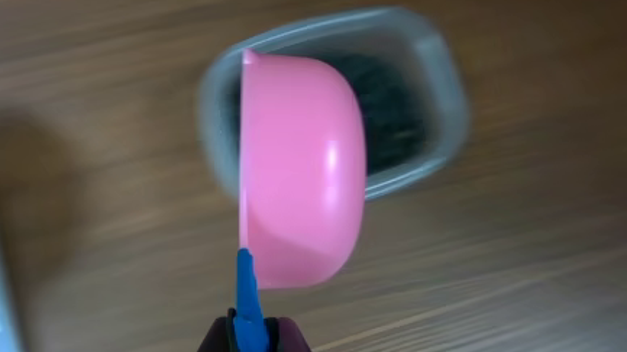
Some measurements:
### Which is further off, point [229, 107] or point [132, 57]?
Point [132, 57], I'd say.

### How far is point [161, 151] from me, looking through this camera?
35.0 cm.

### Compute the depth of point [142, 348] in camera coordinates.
Depth: 32.8 cm.

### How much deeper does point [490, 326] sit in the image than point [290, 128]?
By about 26.1 cm.

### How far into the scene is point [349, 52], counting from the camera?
That's 33.8 cm.

